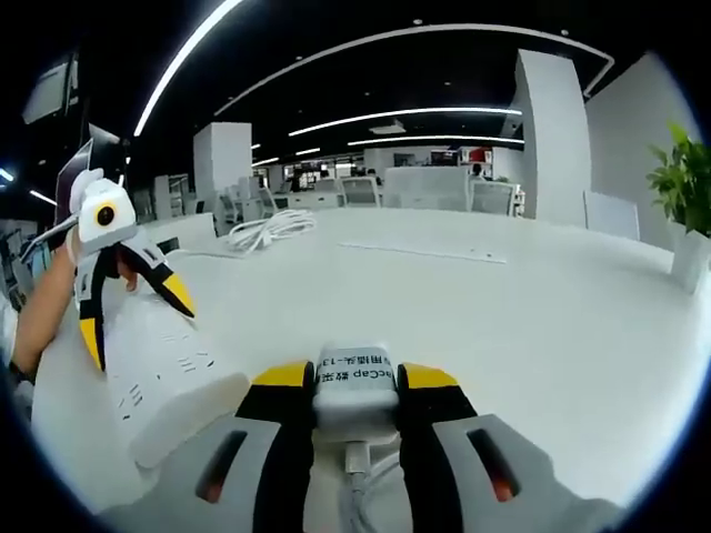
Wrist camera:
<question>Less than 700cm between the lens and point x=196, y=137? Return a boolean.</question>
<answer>true</answer>
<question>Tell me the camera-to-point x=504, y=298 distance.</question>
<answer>Close to 21.1cm.</answer>
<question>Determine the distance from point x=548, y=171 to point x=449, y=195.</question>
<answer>About 174.1cm, straight-line.</answer>
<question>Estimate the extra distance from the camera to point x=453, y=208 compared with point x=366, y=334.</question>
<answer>The gap is 88.9cm.</answer>
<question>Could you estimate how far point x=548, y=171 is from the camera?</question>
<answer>167.6cm, roughly.</answer>
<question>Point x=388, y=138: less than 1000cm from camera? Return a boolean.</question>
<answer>true</answer>
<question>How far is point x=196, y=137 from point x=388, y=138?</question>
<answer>Roughly 437.2cm in a straight line.</answer>
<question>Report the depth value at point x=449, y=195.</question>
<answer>Roughly 107.3cm.</answer>
